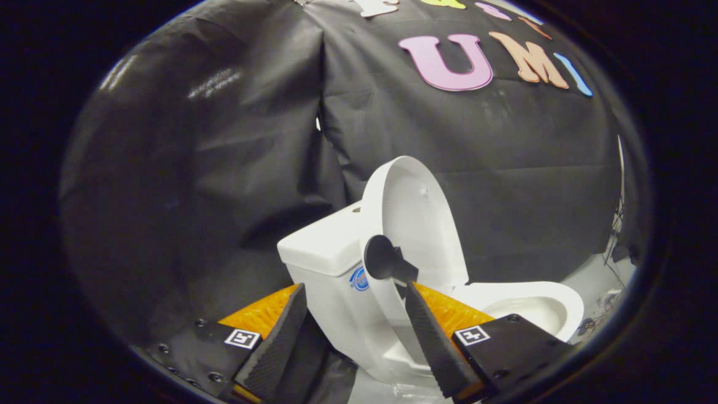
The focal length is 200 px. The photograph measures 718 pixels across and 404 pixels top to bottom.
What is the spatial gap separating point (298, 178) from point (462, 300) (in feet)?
1.795

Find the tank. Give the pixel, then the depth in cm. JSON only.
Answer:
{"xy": [324, 247], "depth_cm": 22.0}

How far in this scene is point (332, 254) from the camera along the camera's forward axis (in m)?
0.211

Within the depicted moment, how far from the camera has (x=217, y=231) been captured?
0.287 metres

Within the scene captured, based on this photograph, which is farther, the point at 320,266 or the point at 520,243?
the point at 520,243

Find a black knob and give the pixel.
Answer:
(382,259)

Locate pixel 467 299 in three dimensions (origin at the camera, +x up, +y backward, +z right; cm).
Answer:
(-29.2, -41.8, 28.8)

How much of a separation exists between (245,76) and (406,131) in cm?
54.7

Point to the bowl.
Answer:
(533,306)

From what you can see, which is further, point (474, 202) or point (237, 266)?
point (474, 202)

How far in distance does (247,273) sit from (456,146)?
703mm

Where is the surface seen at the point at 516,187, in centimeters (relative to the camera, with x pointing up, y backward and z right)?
(6.6, -55.0, 55.1)

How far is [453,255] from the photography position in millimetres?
486

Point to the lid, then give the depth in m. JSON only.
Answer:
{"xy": [413, 216], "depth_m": 0.401}

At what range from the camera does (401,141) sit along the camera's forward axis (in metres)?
0.660

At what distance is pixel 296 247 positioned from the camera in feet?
0.792

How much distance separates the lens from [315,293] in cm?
26.0

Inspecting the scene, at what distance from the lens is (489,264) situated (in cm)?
64.3

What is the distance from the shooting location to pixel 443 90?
560mm

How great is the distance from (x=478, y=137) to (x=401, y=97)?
31.0 cm
